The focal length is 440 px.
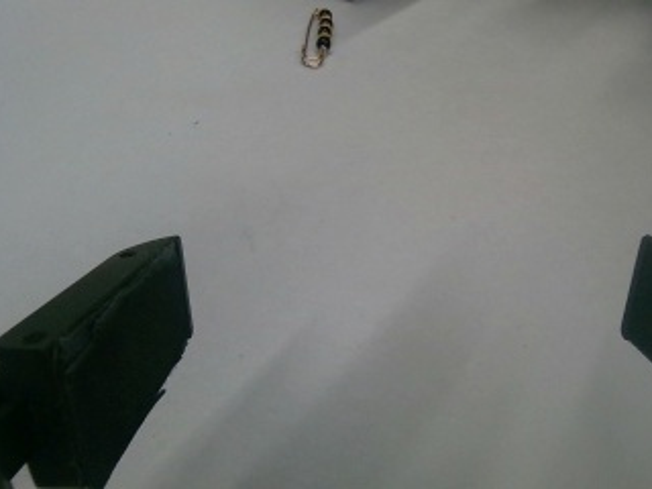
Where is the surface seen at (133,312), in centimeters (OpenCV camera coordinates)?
(-3.1, 1.1, 7.4)

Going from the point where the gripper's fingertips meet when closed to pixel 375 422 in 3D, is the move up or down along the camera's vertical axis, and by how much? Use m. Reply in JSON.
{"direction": "down", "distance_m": 0.049}

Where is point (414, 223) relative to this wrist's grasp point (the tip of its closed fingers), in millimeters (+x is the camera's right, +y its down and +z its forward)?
(16, -10, 59)

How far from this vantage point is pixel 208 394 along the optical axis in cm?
12.9

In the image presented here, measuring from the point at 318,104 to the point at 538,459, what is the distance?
165 millimetres

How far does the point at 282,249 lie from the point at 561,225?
0.113 m

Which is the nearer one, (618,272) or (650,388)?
(650,388)

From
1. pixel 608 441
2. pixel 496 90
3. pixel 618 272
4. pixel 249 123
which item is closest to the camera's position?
pixel 608 441

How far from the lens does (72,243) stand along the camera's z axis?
0.155m

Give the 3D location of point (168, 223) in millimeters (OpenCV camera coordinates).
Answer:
(-56, -8, 162)

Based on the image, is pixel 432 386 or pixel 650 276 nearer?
pixel 650 276

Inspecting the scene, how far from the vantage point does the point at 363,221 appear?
0.168 meters

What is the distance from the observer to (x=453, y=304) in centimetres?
14.9

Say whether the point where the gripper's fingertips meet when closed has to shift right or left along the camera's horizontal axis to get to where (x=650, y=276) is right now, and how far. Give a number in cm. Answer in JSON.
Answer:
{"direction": "right", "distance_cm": 4.2}

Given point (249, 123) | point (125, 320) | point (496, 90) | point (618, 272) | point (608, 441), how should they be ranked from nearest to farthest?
point (125, 320) → point (608, 441) → point (618, 272) → point (249, 123) → point (496, 90)

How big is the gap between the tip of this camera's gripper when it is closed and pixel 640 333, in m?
0.054

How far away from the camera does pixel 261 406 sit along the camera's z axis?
0.127m

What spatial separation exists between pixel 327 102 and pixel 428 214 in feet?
0.252

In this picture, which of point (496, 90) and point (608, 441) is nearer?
point (608, 441)

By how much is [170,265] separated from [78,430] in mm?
32

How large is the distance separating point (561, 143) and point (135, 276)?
0.654 feet

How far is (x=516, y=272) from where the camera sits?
15.9 centimetres

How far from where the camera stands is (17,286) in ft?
0.475

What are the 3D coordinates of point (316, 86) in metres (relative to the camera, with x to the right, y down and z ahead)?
(-0.004, -0.076, 0.215)

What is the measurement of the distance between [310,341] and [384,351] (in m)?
0.023

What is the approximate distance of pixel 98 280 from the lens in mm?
77

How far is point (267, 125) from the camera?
0.643ft
